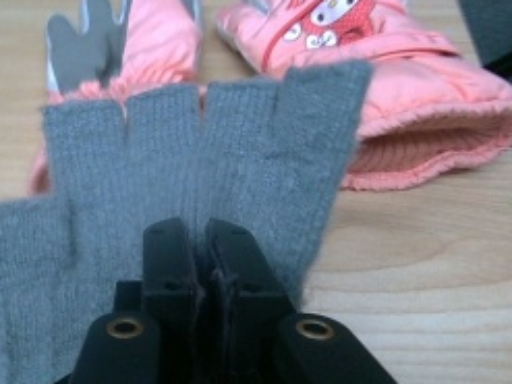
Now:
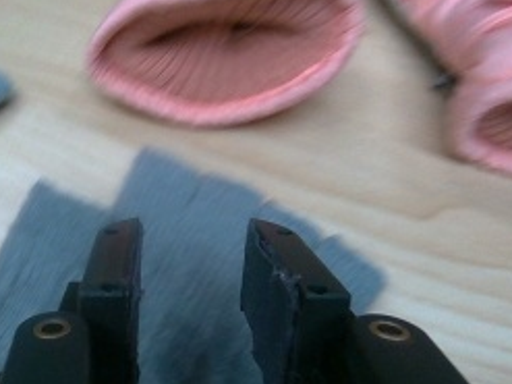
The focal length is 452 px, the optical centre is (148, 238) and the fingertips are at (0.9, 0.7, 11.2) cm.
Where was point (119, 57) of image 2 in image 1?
[52, 180]
